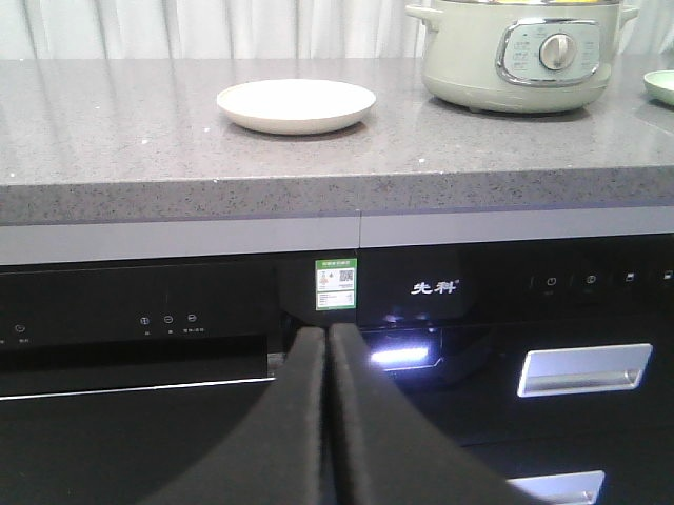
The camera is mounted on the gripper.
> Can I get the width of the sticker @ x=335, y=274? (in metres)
~0.042 metres
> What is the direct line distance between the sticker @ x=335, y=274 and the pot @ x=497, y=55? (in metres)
~0.318 metres
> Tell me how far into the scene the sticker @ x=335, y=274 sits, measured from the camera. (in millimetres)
~555 millimetres
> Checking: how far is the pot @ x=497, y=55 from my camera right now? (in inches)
~24.1 inches
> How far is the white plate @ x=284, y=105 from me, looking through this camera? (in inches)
~27.1 inches
